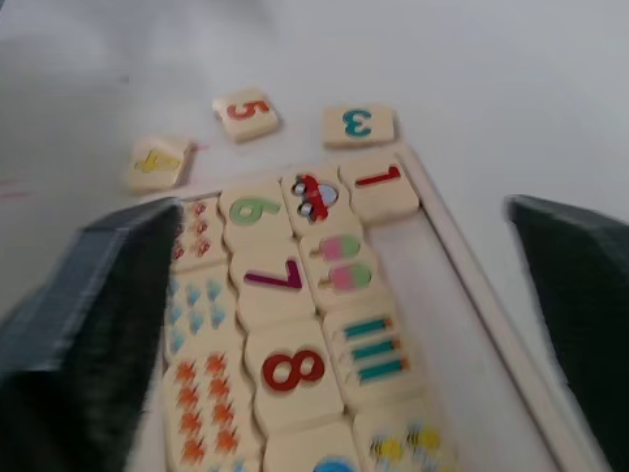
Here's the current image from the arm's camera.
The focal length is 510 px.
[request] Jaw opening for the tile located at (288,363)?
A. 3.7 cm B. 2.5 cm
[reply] B
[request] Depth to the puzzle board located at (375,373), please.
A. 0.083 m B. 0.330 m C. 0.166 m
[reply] C
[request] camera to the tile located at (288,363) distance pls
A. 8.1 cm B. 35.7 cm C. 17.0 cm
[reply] C
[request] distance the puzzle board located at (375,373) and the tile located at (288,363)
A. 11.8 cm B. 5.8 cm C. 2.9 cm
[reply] C
